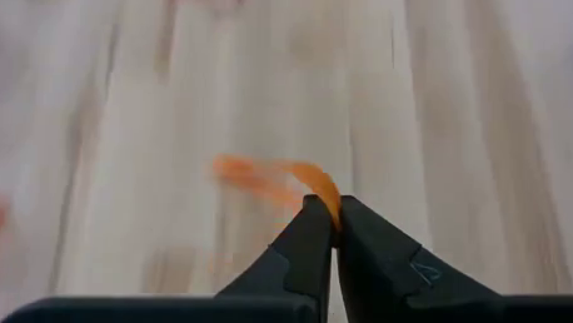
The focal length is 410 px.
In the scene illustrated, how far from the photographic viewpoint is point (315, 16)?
0.306m

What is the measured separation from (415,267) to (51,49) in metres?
0.334

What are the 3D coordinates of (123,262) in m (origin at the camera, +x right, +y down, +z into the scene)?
(-0.101, 0.062, 0.257)

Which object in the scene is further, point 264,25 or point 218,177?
point 264,25

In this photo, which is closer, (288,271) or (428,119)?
(288,271)

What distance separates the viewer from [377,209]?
0.843ft

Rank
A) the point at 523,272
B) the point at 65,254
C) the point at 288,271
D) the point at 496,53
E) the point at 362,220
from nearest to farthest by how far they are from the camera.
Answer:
the point at 288,271 → the point at 362,220 → the point at 523,272 → the point at 65,254 → the point at 496,53

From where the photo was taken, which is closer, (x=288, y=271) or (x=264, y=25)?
(x=288, y=271)

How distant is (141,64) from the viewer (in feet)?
0.991

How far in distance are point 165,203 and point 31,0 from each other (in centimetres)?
21.4

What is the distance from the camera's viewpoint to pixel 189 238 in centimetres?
25.9

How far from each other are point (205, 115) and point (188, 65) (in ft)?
0.146

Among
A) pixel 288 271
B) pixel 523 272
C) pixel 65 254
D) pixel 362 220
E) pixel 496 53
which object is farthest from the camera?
pixel 496 53

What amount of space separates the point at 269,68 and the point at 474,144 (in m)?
0.151

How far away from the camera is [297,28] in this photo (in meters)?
0.303

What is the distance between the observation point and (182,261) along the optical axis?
10.04 inches

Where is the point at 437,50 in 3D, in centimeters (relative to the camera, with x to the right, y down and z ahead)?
(11.0, -8.1, 29.0)

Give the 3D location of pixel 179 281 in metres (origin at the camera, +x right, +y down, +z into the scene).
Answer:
(-0.065, 0.072, 0.251)

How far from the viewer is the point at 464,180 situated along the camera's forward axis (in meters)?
0.259

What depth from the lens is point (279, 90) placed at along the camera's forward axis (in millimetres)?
288

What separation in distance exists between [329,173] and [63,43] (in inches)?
9.05

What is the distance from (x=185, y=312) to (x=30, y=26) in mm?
364

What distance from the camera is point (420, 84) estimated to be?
0.926 ft
